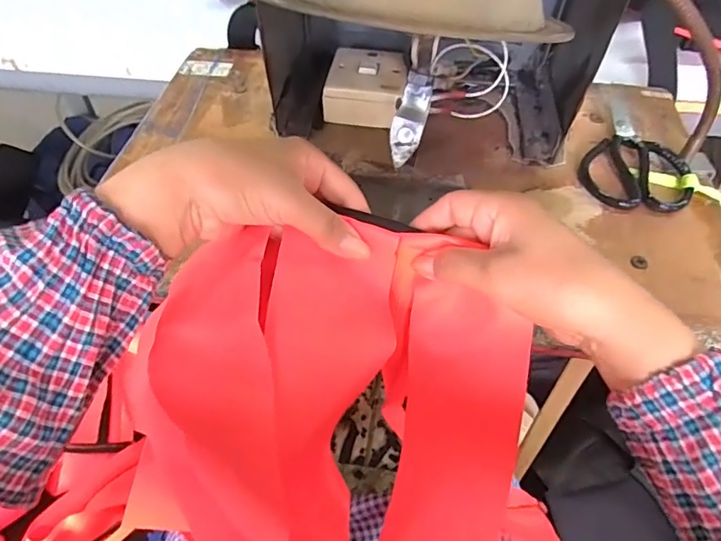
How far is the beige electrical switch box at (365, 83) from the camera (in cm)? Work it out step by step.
Edge pixels: (323, 88), (403, 88)
Real span ≈ 8.9 cm
Apparent span = 403 − 323 = 80 px
Focal length ≈ 500 px
Depth = focal length × real span / apparent span = 500 × 8.9 / 80 = 55.6 cm
